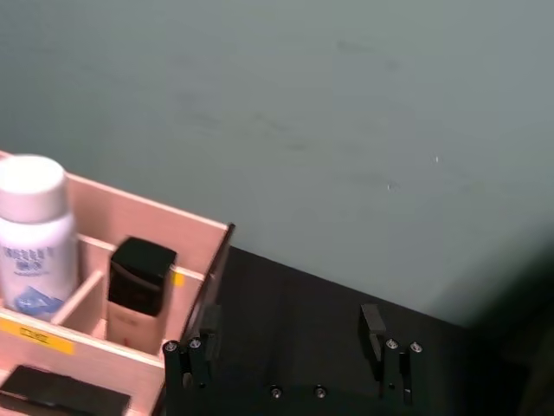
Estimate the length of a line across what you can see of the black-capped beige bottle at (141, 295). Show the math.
Physical span ≈ 4.1 cm
Edges: (108, 290), (170, 300)
Span in the image = sqrt((170 - 108)^2 + (300 - 290)^2) = 63 px
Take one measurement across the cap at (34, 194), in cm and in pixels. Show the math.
Physical span ≈ 4.1 cm
Edges: (34, 155), (34, 223)
Span in the image = 223 - 155 = 68 px
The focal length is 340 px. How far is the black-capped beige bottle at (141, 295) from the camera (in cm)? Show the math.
Distance = focal length * physical span / span in the image = 340 * 4.1 / 63 = 22.1 cm
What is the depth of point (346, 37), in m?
0.347
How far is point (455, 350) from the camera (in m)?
0.452
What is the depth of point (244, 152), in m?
0.430
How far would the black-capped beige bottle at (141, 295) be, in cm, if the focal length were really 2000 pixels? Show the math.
Distance = focal length * physical span / span in the image = 2000 * 4.1 / 63 = 130.2 cm
